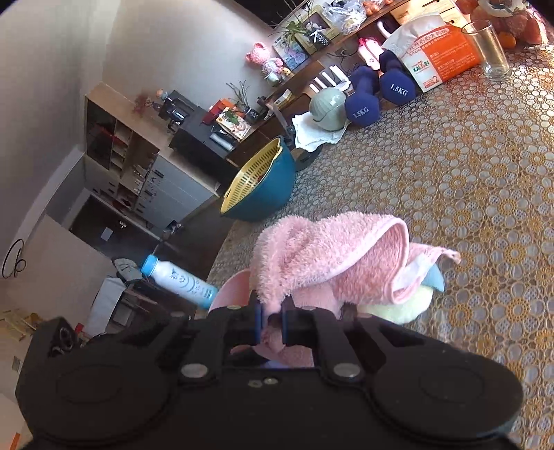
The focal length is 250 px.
* **pink towel (x, y):** (329, 256)
* **depth reading for the spot at (83, 295) (meters):** 3.0
* **farther from lens, the spot at (89, 136) or the spot at (336, 267):** spot at (89, 136)
